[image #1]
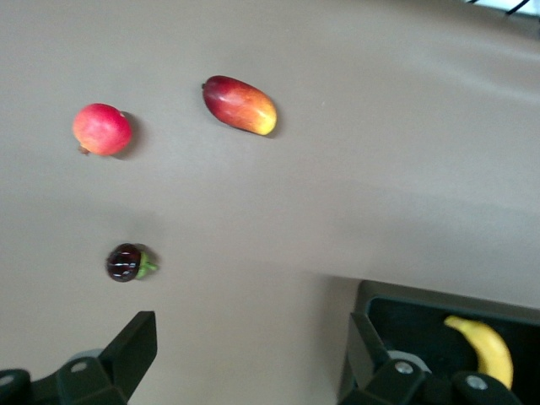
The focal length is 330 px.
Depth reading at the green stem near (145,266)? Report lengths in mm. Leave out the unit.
530
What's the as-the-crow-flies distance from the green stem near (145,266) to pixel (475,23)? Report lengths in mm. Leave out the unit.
635
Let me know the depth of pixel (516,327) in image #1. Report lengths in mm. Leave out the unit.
514
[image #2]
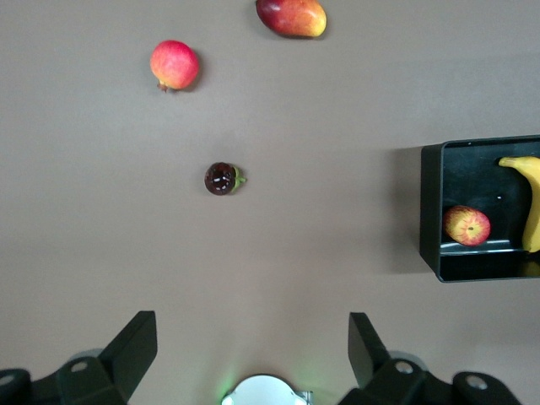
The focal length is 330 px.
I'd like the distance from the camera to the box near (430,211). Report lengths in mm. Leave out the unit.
582
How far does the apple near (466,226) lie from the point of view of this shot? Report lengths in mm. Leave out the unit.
569
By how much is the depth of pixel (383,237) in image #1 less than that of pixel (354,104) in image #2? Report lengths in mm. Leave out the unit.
83
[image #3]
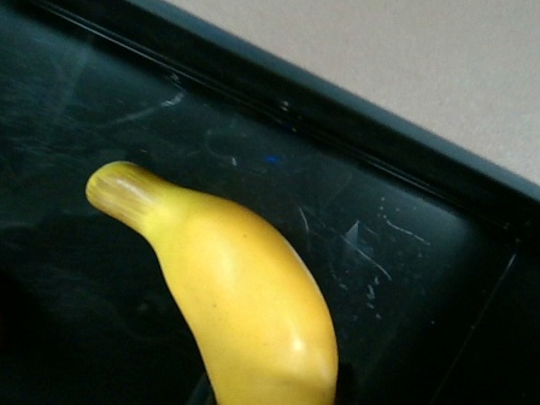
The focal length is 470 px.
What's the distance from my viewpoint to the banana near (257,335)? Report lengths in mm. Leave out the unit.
123
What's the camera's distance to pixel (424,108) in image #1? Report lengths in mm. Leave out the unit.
503
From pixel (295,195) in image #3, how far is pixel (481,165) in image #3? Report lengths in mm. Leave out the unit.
103
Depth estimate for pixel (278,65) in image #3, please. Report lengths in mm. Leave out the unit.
119
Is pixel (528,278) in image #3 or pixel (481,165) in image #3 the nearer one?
pixel (481,165) in image #3
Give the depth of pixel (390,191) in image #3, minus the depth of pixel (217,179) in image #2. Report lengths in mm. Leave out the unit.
-386
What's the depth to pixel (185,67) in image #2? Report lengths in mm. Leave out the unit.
548
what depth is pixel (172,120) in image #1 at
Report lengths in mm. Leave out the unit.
537
